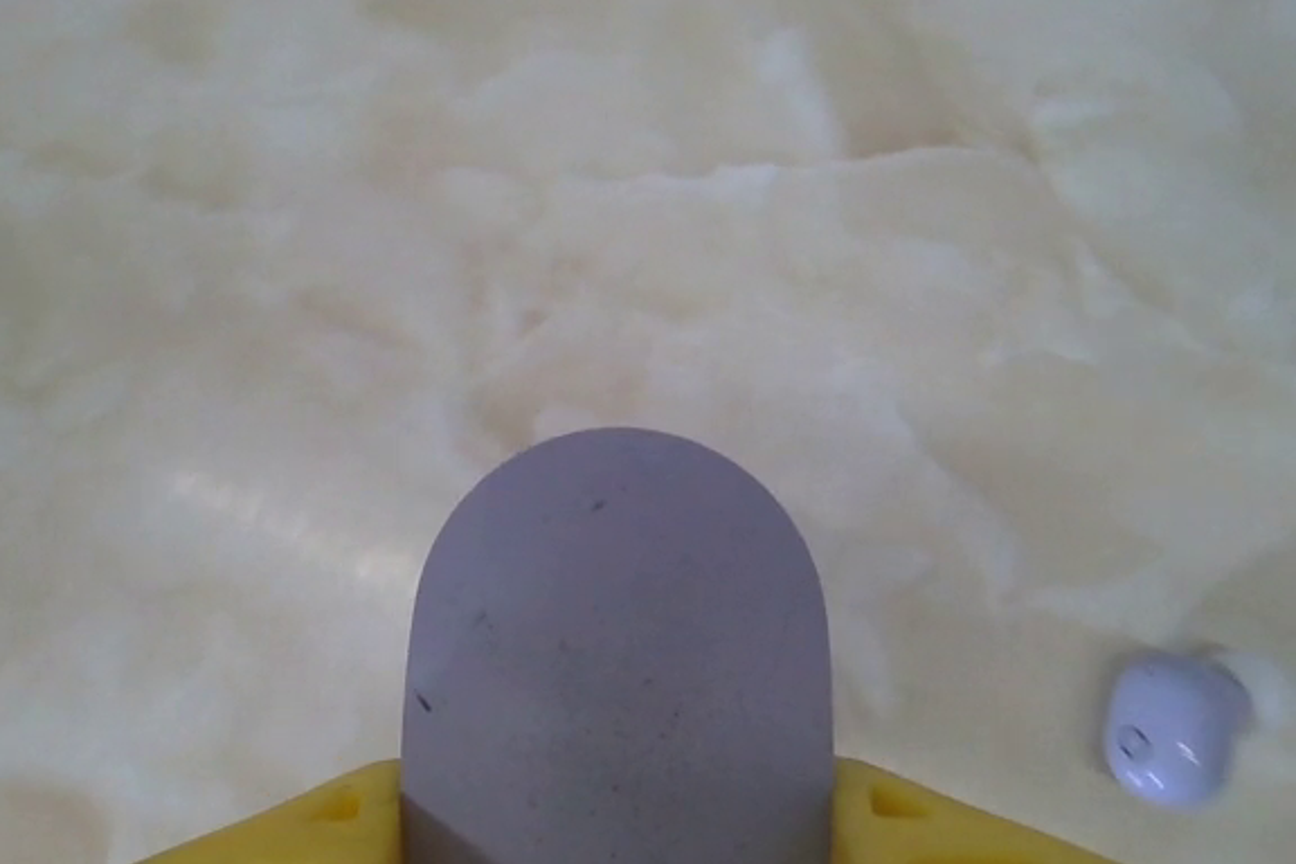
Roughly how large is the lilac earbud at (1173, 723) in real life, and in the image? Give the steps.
Real size ~ 2.2 cm
Edges: (1142, 798), (1201, 657)
Size in pixels = sqrt((1201 - 1142)**2 + (798 - 657)**2) = 153 px
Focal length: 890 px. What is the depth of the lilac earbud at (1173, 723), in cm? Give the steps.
Depth = focal length * real size / size in pixels = 890 * 2.2 / 153 = 12.8 cm
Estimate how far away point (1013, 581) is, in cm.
13.8
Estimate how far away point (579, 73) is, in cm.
15.5
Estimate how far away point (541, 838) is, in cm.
7.7
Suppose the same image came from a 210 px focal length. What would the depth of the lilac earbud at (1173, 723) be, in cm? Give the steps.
Depth = focal length * real size / size in pixels = 210 * 2.2 / 153 = 3.0 cm
